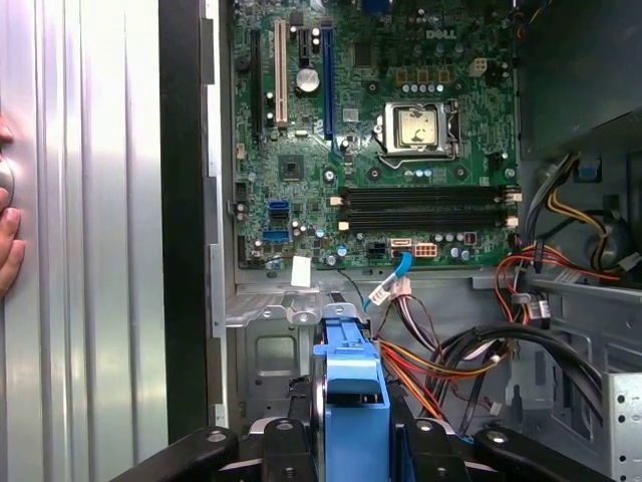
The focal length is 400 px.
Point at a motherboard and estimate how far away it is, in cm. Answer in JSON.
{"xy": [375, 136], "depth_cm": 34.3}
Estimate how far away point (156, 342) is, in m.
0.35
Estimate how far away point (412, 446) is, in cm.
10.0
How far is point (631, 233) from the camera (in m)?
0.35
